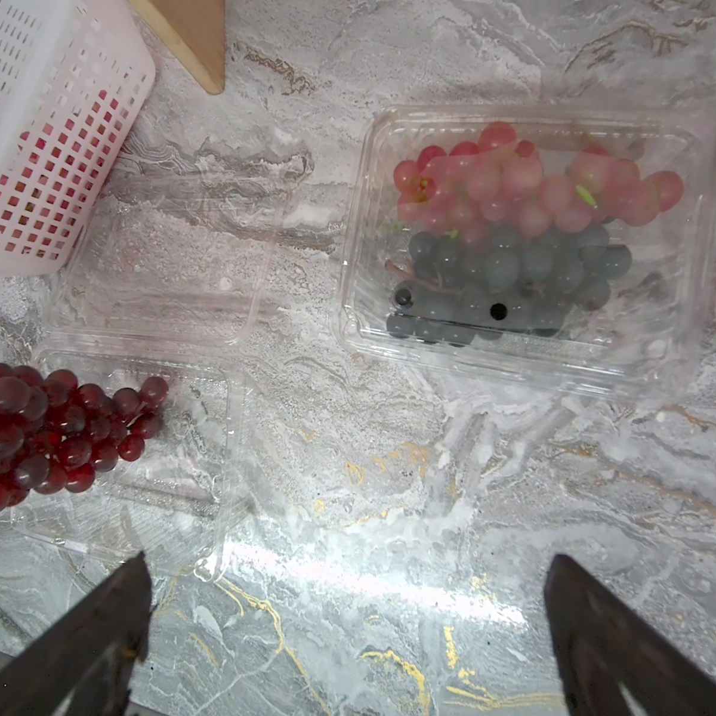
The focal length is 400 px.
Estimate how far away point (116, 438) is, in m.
0.266
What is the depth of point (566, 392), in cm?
24.7
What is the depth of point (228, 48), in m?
0.331
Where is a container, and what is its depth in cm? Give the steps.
Position in the image: (625, 349)
Edge pixels: (520, 380), (537, 107)
Size in pixels = sqrt((537 - 520)**2 + (380 - 107)**2) = 274 px
Actual size ~ 16.7 cm
Depth = focal length * actual size / size in pixels = 400 * 16.7 / 274 = 24.4 cm
